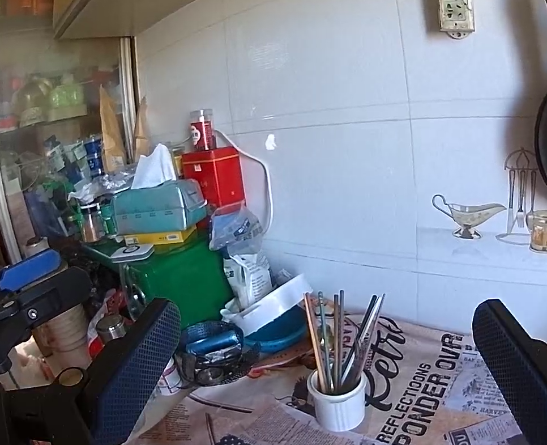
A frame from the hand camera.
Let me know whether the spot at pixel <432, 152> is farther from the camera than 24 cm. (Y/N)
Y.
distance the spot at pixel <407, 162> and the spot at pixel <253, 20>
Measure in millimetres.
My estimate is 464 mm.
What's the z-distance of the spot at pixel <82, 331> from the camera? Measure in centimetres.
I'd estimate 67.0 cm.
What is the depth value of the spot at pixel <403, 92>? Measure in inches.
21.3 in from the camera.
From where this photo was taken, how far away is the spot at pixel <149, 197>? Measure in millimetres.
About 744 mm from the camera.
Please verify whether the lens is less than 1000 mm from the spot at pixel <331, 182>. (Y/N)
Y.
